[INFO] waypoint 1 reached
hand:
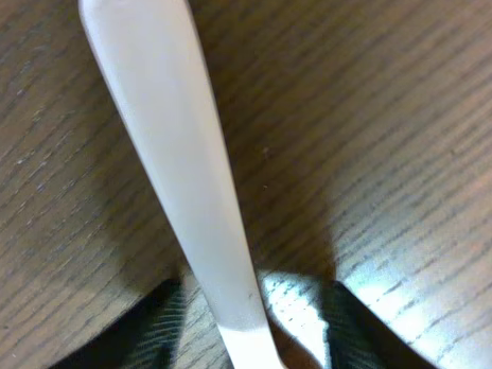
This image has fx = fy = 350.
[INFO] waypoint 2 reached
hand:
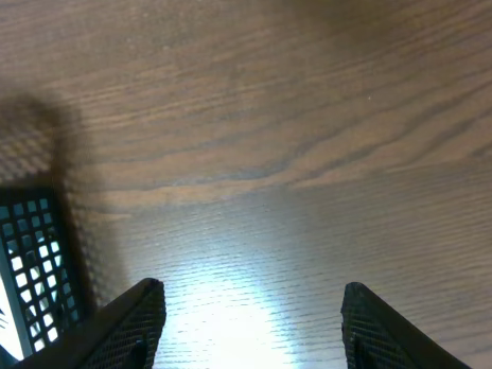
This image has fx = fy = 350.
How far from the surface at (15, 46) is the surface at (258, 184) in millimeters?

248

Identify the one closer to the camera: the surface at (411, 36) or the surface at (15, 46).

surface at (411, 36)

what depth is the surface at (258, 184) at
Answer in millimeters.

287

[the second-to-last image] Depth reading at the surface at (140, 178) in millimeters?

86

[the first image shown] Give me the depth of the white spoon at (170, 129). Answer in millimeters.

80

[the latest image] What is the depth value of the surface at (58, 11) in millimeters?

296

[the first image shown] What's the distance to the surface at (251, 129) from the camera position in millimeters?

81

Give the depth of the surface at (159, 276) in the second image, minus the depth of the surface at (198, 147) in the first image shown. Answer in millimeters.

225

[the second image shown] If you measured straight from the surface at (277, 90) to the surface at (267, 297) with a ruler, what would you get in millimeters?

173

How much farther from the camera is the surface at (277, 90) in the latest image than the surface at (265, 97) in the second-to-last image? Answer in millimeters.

198

